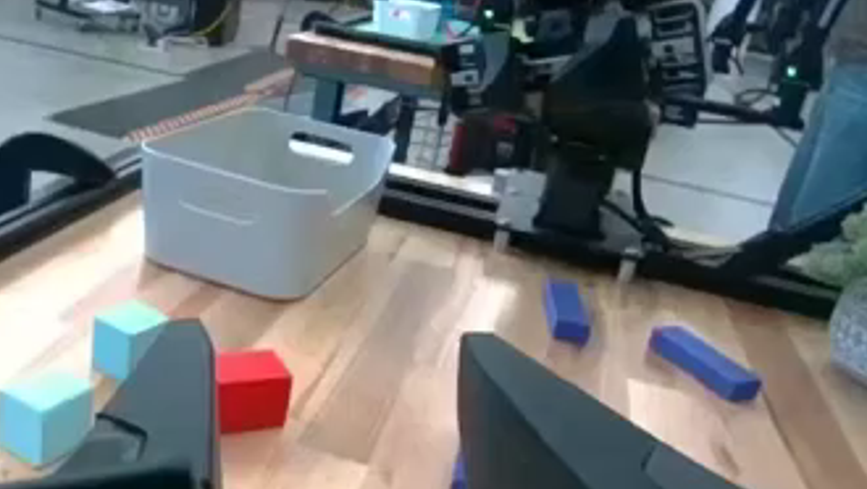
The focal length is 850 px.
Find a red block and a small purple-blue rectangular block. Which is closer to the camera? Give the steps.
Red block: pixel (253, 377), depth ~ 41.6 cm
Small purple-blue rectangular block: pixel (684, 350), depth ~ 57.0 cm
Comparison: 41.6 < 57.0
Closer: red block
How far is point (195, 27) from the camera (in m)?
4.637
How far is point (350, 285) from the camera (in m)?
0.612
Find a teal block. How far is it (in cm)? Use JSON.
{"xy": [48, 403], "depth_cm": 36.6}
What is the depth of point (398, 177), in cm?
82.9
